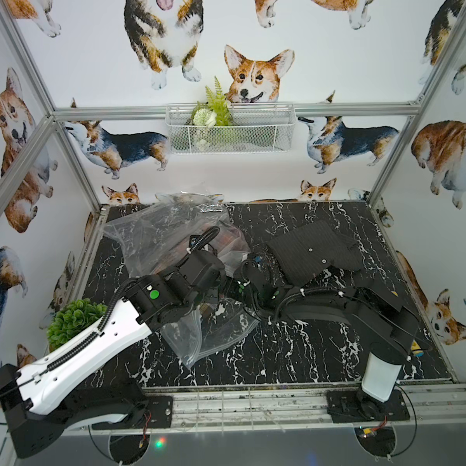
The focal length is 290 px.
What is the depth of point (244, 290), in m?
0.720
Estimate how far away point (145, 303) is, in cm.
46.1
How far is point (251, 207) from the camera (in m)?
1.241
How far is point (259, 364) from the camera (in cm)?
83.0
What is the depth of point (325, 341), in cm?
87.4
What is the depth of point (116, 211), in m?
1.236
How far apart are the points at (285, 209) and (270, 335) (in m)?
0.550
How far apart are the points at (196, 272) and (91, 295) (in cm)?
64.0
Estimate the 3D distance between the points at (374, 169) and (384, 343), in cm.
87.7
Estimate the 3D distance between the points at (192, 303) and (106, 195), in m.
0.885
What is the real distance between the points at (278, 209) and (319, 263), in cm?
33.9
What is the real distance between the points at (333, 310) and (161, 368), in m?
0.539
